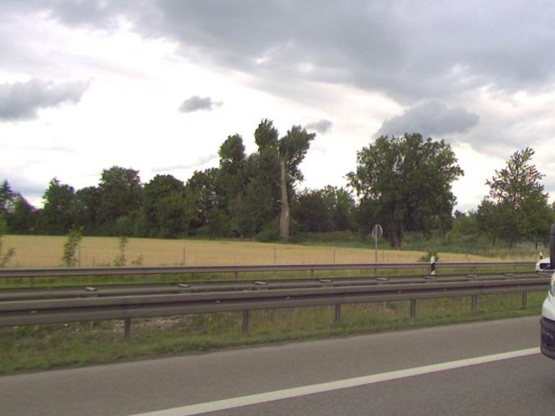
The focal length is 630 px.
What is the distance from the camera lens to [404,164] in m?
73.8

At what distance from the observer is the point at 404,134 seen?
77.4 meters

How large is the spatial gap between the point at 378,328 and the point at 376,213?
213ft

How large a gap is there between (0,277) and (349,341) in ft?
63.4

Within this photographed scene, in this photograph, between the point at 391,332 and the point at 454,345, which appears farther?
the point at 391,332

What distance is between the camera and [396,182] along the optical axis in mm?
72754

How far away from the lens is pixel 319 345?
9.33 metres

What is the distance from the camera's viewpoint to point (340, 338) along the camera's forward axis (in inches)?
398

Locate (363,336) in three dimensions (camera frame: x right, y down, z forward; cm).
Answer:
(143, 206, 1028)

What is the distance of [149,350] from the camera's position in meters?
8.98

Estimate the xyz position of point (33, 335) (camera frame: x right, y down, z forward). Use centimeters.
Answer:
(-444, 229, 1223)

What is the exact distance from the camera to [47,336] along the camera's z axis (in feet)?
40.4

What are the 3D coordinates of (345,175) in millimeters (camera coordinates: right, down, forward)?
(8754, -3872, 79035)

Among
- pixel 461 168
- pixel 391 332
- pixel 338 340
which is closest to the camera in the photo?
pixel 338 340

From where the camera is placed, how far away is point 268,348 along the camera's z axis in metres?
9.21

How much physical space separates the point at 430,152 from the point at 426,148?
0.63 metres

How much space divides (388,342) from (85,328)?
633cm

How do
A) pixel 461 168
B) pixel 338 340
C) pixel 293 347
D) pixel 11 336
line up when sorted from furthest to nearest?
1. pixel 461 168
2. pixel 11 336
3. pixel 338 340
4. pixel 293 347

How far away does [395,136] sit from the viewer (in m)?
78.1

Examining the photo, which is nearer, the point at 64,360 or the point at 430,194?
the point at 64,360

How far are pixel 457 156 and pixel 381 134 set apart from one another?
10034mm

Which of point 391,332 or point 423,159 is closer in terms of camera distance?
point 391,332

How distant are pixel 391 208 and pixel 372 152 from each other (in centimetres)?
691
